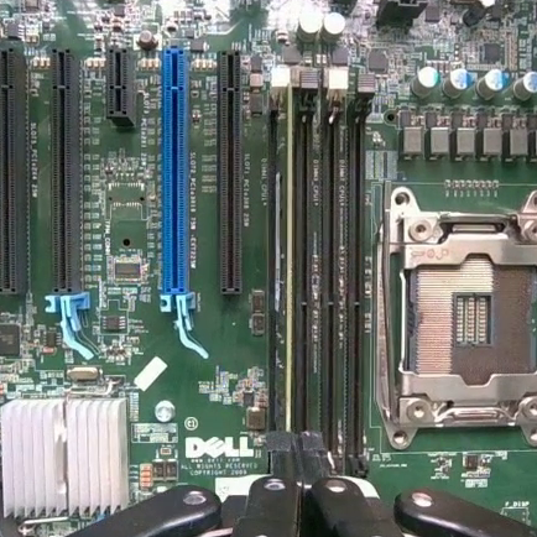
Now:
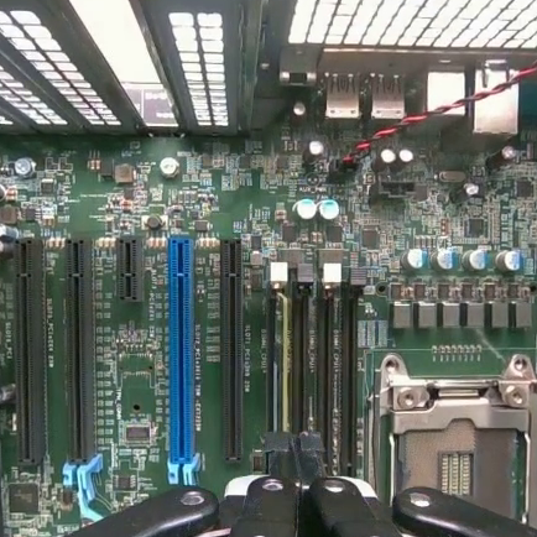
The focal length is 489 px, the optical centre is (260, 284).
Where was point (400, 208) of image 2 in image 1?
[410, 30]
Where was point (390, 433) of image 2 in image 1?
[400, 270]
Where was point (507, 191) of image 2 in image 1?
[526, 14]
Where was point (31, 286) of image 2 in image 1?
[13, 100]
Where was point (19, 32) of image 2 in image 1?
out of view
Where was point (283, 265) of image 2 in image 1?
[286, 71]
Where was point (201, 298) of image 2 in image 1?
[196, 124]
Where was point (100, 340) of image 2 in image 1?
[88, 168]
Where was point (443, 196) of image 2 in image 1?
[456, 18]
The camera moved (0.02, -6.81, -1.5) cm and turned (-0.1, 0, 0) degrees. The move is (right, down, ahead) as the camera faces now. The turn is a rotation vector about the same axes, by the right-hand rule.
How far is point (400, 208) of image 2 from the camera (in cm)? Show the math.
Match in image 1: (410, 30)
Lens distortion: small
Corrected for the turn = (410, 30) rotated by (0.1, 0, 0) degrees = (410, 29)
Disparity in y = 29 - 208 = -179 px
Pixels from centre = 29 - 284 = -255 px
Depth = (focal length * move down - pixels from centre * move ahead) / disparity = (489 * (-6.81) - (-255) * (-1.5)) / (-179) = (-3330.09 - 382.5) / (-179) = -3712.59 / (-179) = 20.7 cm
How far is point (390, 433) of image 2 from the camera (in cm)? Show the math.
Match in image 1: (400, 270)
Lens distortion: small
Corrected for the turn = (400, 270) rotated by (0.1, 0, 0) degrees = (400, 269)
Disparity in y = 269 - 433 = -164 px
Pixels from centre = 269 - 284 = -15 px
Depth = (focal length * move down - pixels from centre * move ahead) / disparity = (489 * (-6.81) - (-15) * (-1.5)) / (-164) = (-3330.09 - 22.5) / (-164) = -3352.59 / (-164) = 20.4 cm
